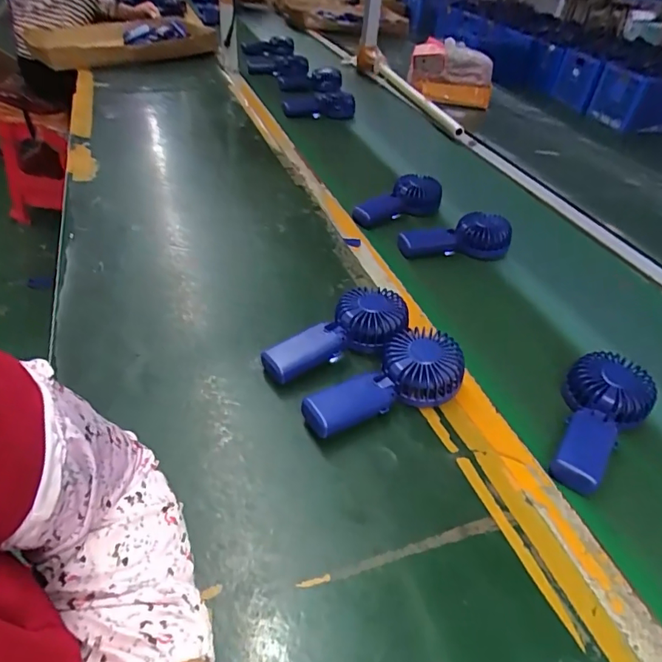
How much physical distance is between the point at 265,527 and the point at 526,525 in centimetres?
22.6

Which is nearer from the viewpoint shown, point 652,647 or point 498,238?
point 652,647

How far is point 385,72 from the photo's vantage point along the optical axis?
4.286 feet

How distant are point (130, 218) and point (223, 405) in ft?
1.202

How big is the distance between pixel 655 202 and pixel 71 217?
1.123 m

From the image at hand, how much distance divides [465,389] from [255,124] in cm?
76.8

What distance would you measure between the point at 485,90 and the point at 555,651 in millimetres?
1354

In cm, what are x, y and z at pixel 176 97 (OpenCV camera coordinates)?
(-35.8, -54.2, 111.4)

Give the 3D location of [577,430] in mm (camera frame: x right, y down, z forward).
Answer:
(251, 101, 478)

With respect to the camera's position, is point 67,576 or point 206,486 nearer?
point 67,576

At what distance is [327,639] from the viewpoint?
0.335 m

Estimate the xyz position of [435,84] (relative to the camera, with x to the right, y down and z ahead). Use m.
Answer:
(0.284, -0.668, 1.293)

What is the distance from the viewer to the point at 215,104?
1.069m

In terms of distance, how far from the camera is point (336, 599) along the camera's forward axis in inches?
13.99

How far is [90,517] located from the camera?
28.9 cm

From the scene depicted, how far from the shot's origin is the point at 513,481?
17.43 inches

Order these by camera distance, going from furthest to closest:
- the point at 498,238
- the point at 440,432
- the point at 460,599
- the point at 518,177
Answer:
the point at 518,177
the point at 498,238
the point at 440,432
the point at 460,599

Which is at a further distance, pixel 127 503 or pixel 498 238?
pixel 498 238

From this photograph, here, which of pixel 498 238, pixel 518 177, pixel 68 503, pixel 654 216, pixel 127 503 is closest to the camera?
pixel 68 503

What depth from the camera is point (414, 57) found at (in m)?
1.373

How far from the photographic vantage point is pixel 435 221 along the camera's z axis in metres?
0.783

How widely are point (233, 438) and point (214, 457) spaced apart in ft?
0.088

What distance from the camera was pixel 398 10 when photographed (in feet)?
5.422
